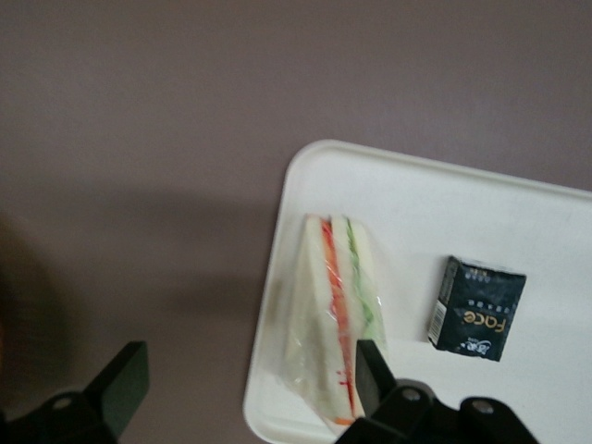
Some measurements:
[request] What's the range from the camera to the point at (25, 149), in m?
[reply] 0.296
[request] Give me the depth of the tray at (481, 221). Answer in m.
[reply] 0.291
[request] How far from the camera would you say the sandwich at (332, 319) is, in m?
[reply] 0.236
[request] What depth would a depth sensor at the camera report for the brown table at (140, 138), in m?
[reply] 0.292
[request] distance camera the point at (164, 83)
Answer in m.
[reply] 0.286
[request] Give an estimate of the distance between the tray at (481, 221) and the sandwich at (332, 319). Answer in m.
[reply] 0.153
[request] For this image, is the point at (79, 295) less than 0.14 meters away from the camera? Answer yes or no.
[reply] No.
